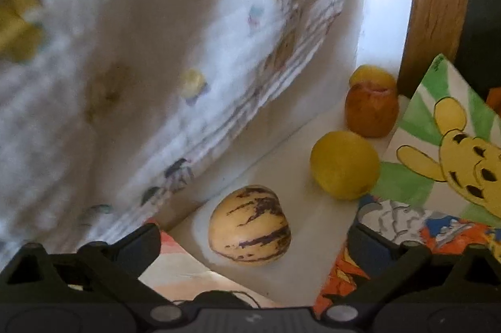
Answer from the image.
Prompt: A sideways reach starts at the lemon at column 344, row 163 and ends at the striped melon. Which image direction is that, left or right?
Response: left

Prompt: Held up as a printed transparency and seen from its reverse side, which side of the striped melon would the lemon be on, left or right?
Response: left

Prompt: Treating the picture as a map oriented with south at the top, which is further south: the striped melon or the lemon?
Response: the lemon

